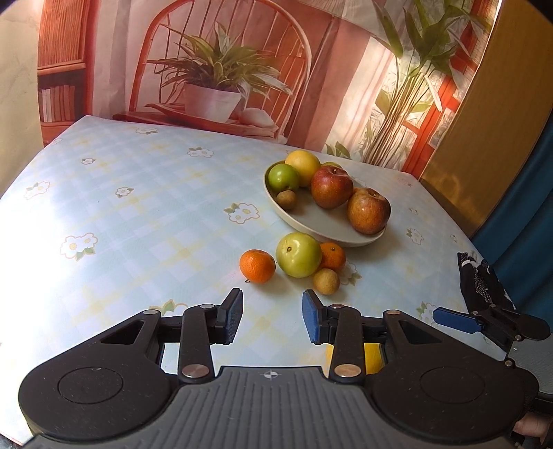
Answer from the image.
Please state which is bigger in real life, the red apple at pixel (x=331, y=183) or the small round brown fruit at pixel (x=325, y=279).
The red apple.
Judging by the image, which way, down or up, should the red apple at pixel (x=331, y=183) go to reach the green apple at pixel (x=298, y=251)?
Down.
is the green apple at pixel (x=298, y=251) narrow enough for a gripper opening of 1 inch?
No.
With the red apple at pixel (x=331, y=183) as the fixed target, is the small round brown fruit at pixel (x=325, y=279) moved down or up in the image?
Up.
What is the camera-frame offset (left/right, up/down, forward/back) of the green apple at pixel (x=298, y=251) relative to the beige plate at pixel (x=335, y=222)? No need to be exact.
3 inches left, 1 inch down, 4 inches back.
